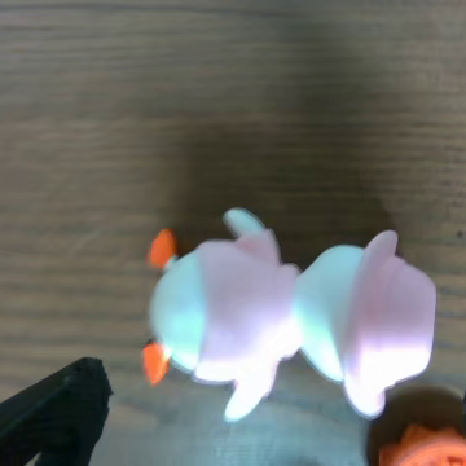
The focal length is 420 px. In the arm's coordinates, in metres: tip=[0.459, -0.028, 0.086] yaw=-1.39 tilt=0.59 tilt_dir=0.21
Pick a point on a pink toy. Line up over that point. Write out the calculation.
Pink toy: at (240, 310)
Where the gripper would land: (278, 348)
Gap right in the picture ≈ -0.014 m
Gap up in the picture ≈ 0.014 m
Picture right, in the arm's axes = (cos(yaw), sin(yaw)) = (cos(-1.39), sin(-1.39)) = (0.180, -0.984)
Picture up, in the arm's axes = (-sin(yaw), cos(yaw)) = (0.984, 0.180)
Move = gap right * picture right + gap up * picture up = -0.014 * (0.180, -0.984) + 0.014 * (0.984, 0.180) = (0.011, 0.016) m
Goal = tip + move = (0.459, -0.028) + (0.011, 0.016) = (0.470, -0.012) m
Length of the move = sqrt(0.011^2 + 0.016^2) = 0.019 m
Lined up before the move (within 0.02 m)? 0.019 < 0.02, so yes
